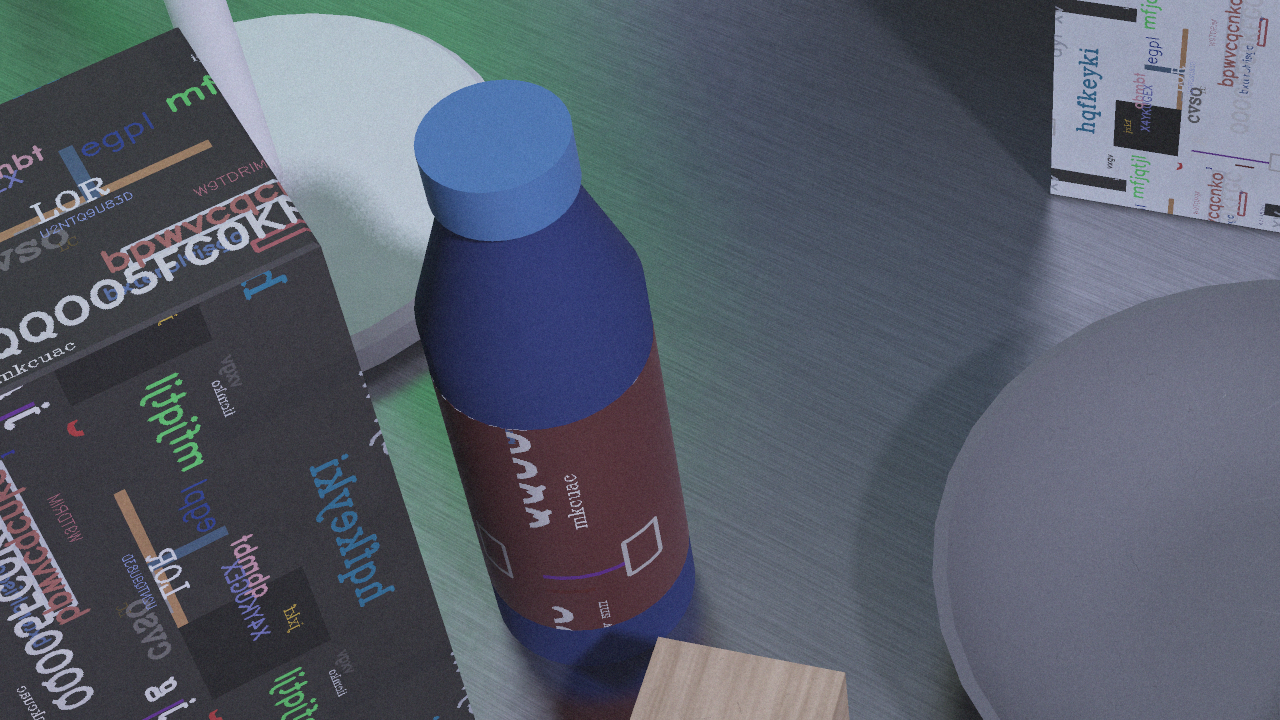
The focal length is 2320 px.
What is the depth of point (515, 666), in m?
0.53
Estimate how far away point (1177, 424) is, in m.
0.54
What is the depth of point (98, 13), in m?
0.70
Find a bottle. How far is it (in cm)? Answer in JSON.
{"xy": [549, 381], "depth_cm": 45.3}
